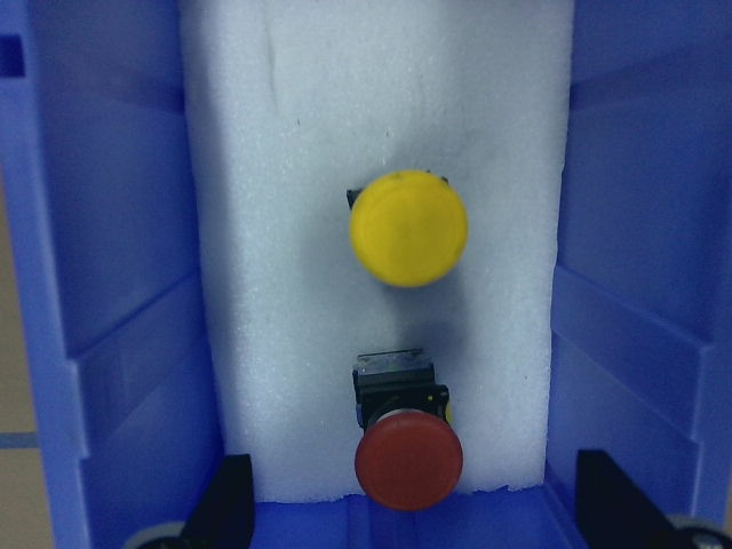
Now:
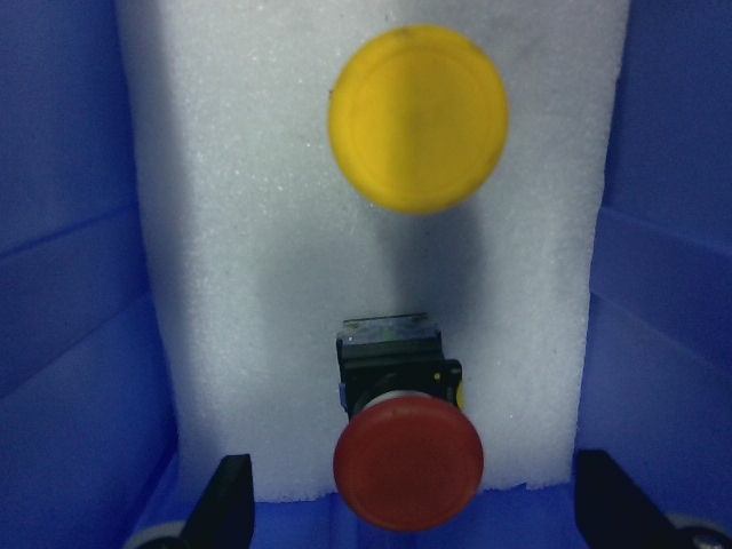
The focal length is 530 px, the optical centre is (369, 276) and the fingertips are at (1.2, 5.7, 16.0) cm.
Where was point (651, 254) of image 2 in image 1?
[592, 306]
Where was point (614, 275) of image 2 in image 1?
[569, 320]
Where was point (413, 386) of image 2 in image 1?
[412, 405]
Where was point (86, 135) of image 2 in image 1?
[166, 222]
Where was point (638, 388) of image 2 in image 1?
[589, 408]
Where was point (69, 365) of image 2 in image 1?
[152, 400]
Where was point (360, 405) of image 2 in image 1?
[373, 420]
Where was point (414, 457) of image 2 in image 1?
[413, 457]
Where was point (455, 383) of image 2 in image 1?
[444, 403]
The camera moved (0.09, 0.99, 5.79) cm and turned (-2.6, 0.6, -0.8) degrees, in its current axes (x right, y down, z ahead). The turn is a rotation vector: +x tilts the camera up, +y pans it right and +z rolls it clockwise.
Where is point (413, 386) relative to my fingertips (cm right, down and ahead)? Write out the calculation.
In image 1: (412, 405)
Lens distortion: small, but the point shifts too little to triangulate reliably
Depth by eye ≈ 16.3 cm
Right of the camera = (x − centre x) × depth ÷ focal length = (413 − 369) × 16.3 ÷ 530 = 1.4 cm
Down from the camera = (y − centre y) × depth ÷ focal length = (386 − 276) × 16.3 ÷ 530 = 3.4 cm
Offset = (right, down, depth) − fingertips = (1.4, 3.4, 16.3) − (1.2, 5.7, 16.0) = (0.2, -2.3, 0.3) cm
Is that point where the fingertips would close? no
